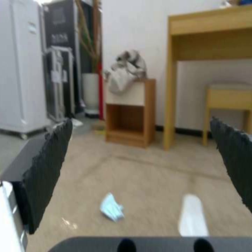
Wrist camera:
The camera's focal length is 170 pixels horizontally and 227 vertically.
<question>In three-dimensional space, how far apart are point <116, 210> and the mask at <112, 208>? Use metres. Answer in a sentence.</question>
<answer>I get 0.02 meters.</answer>
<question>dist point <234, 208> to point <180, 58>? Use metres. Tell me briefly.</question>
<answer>~1.11 meters</answer>
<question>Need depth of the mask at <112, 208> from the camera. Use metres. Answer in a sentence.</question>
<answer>The camera is 0.75 meters from the mask at <112, 208>.</answer>
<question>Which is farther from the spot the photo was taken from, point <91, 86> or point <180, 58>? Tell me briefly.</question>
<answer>Looks like point <91, 86>.</answer>
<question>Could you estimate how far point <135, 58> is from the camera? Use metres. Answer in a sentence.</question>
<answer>The depth is 1.40 meters.</answer>
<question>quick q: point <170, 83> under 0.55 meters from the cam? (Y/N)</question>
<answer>N</answer>
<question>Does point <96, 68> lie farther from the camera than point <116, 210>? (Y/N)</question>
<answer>Y</answer>
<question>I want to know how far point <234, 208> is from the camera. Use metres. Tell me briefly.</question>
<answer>Maybe 0.76 meters.</answer>
